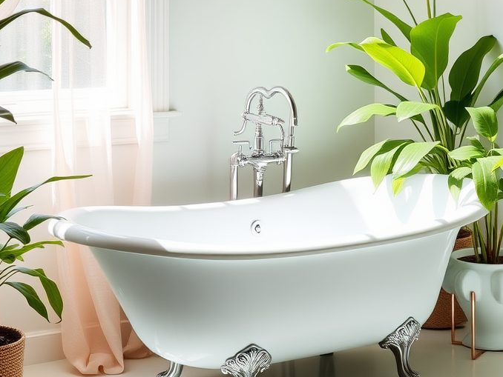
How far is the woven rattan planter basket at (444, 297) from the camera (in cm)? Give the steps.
Edge pixels: (467, 229), (429, 329)
Physical size ≈ 38.1 cm
Size in the image = √((467 - 429)² + (329 - 229)²) = 107 px
Focal length ≈ 1060 px
Depth = focal length · physical size / size in the image = 1060 · 38.1 / 107 = 377.4 cm
